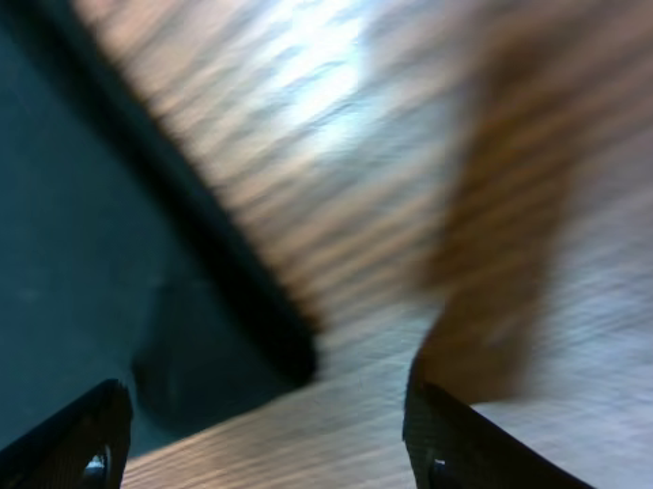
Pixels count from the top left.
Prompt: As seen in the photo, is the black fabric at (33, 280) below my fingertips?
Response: no

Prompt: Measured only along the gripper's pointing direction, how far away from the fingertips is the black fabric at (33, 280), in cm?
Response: 3.7 cm

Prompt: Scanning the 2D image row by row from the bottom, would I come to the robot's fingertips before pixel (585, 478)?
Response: no

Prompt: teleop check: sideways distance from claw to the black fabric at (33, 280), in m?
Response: left: 0.067 m

